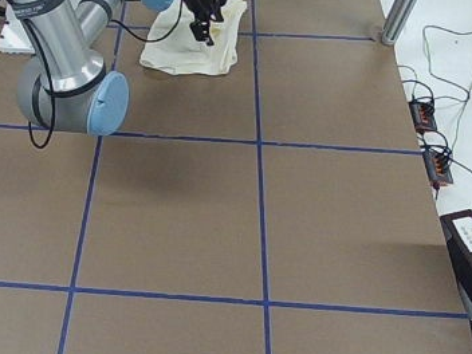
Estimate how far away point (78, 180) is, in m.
1.177
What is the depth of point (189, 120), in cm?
127.9
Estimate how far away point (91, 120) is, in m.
0.850
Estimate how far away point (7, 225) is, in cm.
110.5
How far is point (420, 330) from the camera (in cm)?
97.5
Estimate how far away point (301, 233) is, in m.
1.097
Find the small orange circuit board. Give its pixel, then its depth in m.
(423, 113), 1.379 m
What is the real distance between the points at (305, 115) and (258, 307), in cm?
53.1
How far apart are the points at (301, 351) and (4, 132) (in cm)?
85.4
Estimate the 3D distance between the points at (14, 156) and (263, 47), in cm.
76.0
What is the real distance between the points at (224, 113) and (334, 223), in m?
0.389
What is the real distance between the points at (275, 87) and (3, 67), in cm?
75.7
